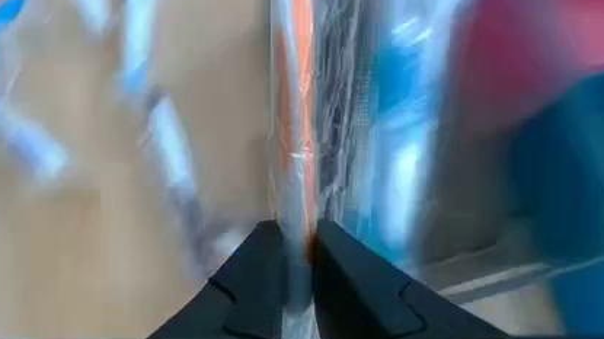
Pixel (521,210) is how far from the camera? Use inches. A rough figure will do. Digits only. 12
Pixel (175,9) is how far from the camera? Use inches. A rough figure will do. Digits only. 11
Pixel (136,170) is how far from the camera? Use inches. A rough figure will do. Digits only. 10
Pixel (124,301) is how far from the camera? Use inches. A rough figure will do. Digits only. 10
Pixel (246,157) is how far from the camera? Use inches. A rough figure will do. Digits only. 11
Pixel (56,287) is how far from the camera? Use inches. A rough figure will do. Digits only. 9
Depth to pixel (122,192), please. Use inches. A rough figure will do. Digits only. 10
Checking: how far is pixel (246,157) from pixel (56,287)? Use inches. A rough figure will do. Digits only. 5
